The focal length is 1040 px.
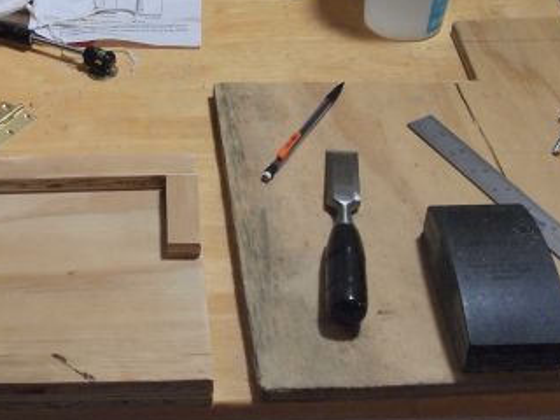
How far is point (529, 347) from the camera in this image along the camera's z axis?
82 centimetres

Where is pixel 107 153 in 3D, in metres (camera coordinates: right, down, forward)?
(-0.16, -0.05, 0.98)

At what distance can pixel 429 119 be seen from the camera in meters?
1.05

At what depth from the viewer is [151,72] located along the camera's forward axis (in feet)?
3.66

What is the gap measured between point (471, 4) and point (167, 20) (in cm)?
36

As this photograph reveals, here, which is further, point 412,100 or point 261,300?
point 412,100

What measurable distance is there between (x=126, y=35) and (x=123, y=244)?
13.8 inches

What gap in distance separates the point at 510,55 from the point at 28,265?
0.58 m

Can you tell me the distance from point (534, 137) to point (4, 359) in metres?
0.56

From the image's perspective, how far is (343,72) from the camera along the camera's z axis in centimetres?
114

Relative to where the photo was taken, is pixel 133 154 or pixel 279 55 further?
pixel 279 55

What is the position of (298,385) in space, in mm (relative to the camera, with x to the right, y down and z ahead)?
(13, 134, 808)

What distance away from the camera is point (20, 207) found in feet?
3.00

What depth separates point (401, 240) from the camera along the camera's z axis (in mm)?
924

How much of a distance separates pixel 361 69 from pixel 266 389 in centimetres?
46

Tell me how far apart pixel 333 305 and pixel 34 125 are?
1.27 feet

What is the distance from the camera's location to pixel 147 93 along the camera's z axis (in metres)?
1.09

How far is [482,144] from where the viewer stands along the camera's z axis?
1.03m

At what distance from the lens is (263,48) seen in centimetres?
117

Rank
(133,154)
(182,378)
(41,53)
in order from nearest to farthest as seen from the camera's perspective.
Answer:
(182,378), (133,154), (41,53)

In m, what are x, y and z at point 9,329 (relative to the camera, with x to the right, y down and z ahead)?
(-0.21, 0.10, 0.81)

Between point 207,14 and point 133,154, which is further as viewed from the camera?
point 207,14

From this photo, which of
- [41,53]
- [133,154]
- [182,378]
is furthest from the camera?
[41,53]
